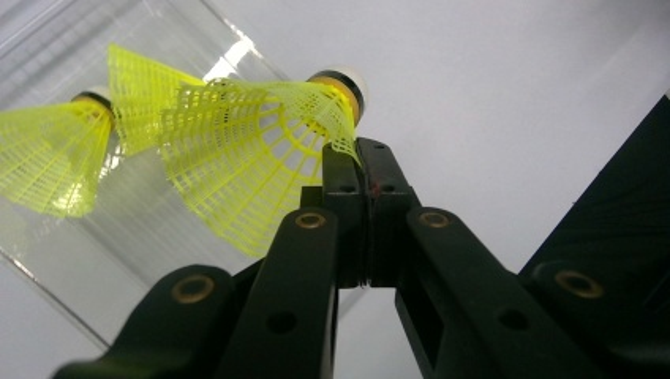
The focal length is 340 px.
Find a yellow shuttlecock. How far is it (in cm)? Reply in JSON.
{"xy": [54, 136], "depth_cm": 19.2}
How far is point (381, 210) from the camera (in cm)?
8.5
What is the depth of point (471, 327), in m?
0.051
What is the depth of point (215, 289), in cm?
5.9
